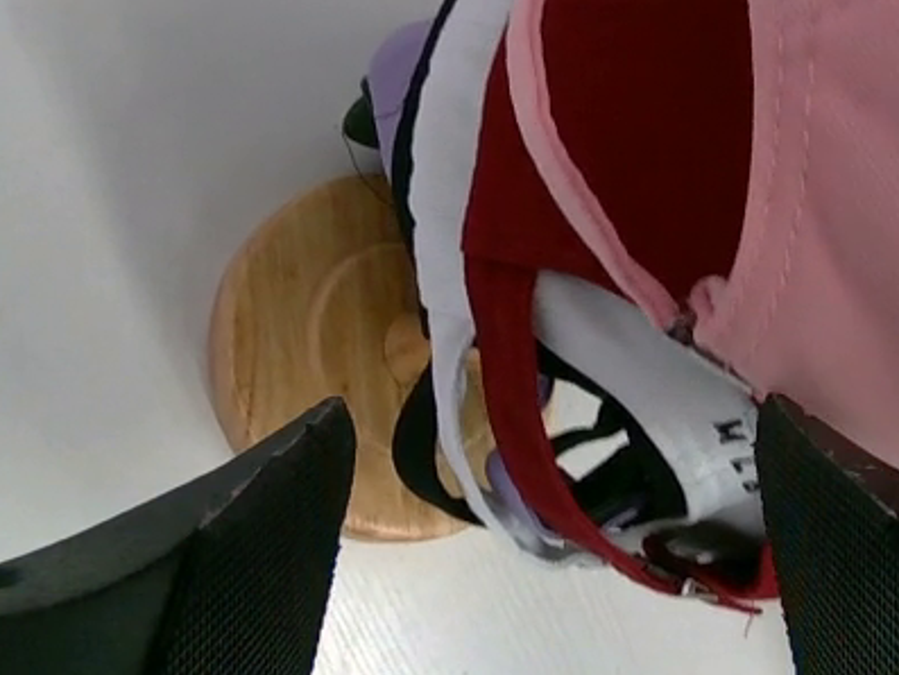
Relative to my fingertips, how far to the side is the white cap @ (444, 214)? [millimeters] left by 25
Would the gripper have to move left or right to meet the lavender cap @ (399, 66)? left
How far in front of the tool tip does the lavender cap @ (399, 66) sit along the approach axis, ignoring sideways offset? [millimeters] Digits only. 124
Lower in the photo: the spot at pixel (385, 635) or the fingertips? the spot at pixel (385, 635)
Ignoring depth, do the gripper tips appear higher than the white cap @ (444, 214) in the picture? no
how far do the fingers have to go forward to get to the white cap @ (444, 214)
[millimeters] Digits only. 68
